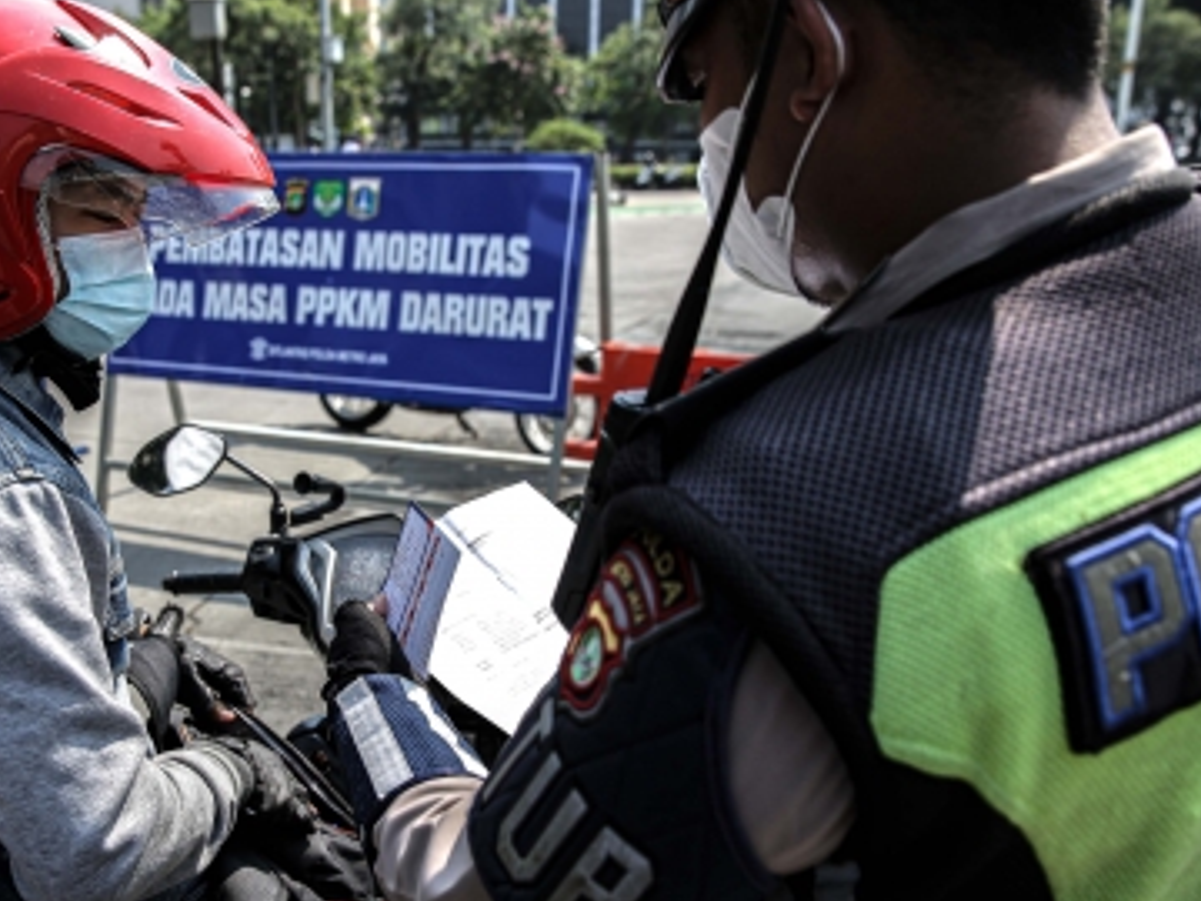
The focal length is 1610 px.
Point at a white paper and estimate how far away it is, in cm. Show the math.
Position in the image: (482, 598)
Edges: (482, 712), (488, 495)
Size in the image = sqrt((488 - 482)**2 + (712 - 495)**2) = 217 px
Physical size ~ 18.2 cm
Depth = focal length * physical size / size in the image = 1610 * 18.2 / 217 = 135.0 cm
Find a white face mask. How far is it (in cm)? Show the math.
Position in the image: (772, 215)
Edges: (748, 278), (819, 1)
Size in the image = sqrt((819 - 748)**2 + (278 - 1)**2) = 286 px
Physical size ~ 17.7 cm
Depth = focal length * physical size / size in the image = 1610 * 17.7 / 286 = 99.6 cm
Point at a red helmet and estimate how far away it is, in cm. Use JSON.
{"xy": [1, 138], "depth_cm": 123.5}
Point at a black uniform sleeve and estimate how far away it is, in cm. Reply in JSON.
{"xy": [625, 779], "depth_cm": 81.8}
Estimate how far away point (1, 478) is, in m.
1.11
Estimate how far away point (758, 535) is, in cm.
78.6
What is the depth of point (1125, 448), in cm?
79.4
